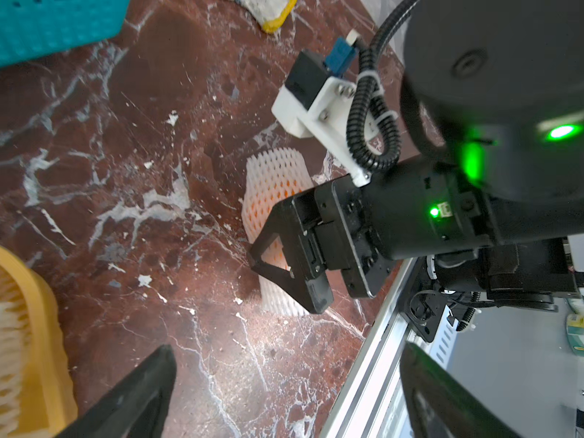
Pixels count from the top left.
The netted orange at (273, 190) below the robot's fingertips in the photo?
No.
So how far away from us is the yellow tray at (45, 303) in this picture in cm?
Around 13.0 cm.
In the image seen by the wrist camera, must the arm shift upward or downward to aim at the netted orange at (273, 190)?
Head up to aim at the netted orange at (273, 190).
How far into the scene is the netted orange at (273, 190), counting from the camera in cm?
It's about 20.8 cm away.
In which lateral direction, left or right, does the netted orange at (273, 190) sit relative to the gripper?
Easy: left.
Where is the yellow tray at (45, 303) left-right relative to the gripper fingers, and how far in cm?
Just about 12.8 cm left.
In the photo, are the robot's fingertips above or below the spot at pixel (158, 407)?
The robot's fingertips appear above the spot at pixel (158, 407) in the photo.
